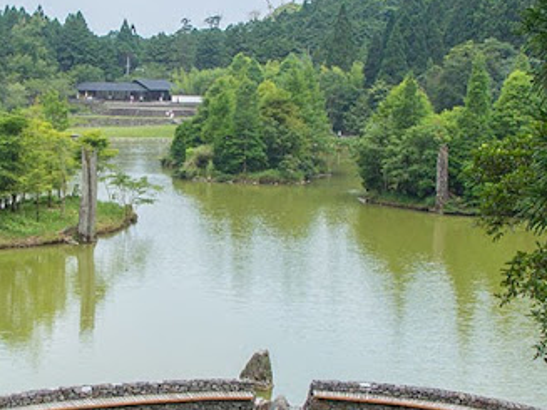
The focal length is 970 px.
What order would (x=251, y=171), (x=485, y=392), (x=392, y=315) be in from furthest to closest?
1. (x=251, y=171)
2. (x=392, y=315)
3. (x=485, y=392)

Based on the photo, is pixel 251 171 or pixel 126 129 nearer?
pixel 251 171

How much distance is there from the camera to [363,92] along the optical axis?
62.2 metres

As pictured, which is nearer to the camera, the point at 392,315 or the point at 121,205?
the point at 392,315

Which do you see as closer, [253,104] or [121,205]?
[121,205]

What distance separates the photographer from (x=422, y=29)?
211 feet

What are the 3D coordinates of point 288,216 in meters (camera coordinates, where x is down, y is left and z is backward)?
(0.42, -0.49, -35.06)

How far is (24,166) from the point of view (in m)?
30.1

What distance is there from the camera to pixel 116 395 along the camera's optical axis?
1121 cm

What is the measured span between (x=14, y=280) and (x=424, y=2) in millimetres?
53034

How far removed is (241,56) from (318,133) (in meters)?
27.4

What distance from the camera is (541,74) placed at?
5.44 m

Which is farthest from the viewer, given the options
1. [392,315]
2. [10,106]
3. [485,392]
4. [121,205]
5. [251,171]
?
[10,106]

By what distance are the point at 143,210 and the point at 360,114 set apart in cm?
2737

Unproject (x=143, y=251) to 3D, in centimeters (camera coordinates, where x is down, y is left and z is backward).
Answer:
(135, 378, -2778)

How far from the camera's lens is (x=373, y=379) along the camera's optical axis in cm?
1590

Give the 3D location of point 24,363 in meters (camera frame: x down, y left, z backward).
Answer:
(2.72, 4.25, -16.14)

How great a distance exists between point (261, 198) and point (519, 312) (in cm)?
2034

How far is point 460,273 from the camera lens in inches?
1003

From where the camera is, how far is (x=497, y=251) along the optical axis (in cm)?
2876

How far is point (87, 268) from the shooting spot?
998 inches

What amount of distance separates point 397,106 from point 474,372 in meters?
27.3

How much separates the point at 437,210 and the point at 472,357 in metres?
20.1
